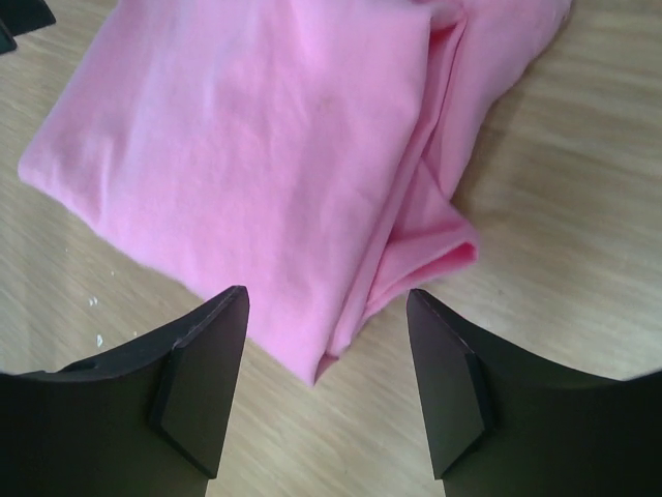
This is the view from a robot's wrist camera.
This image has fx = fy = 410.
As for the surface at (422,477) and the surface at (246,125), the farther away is the surface at (422,477).
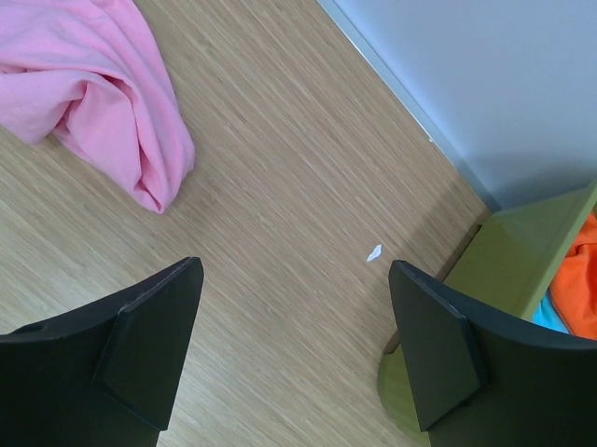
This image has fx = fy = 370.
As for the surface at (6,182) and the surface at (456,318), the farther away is the surface at (6,182).
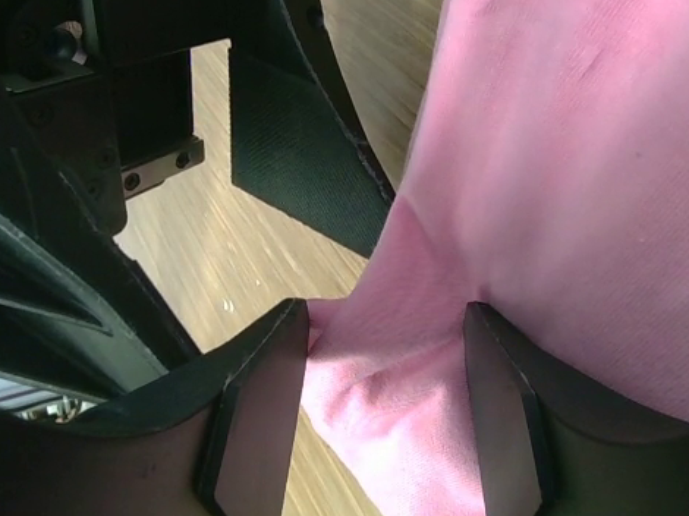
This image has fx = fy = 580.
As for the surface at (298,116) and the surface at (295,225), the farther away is the surface at (295,225).
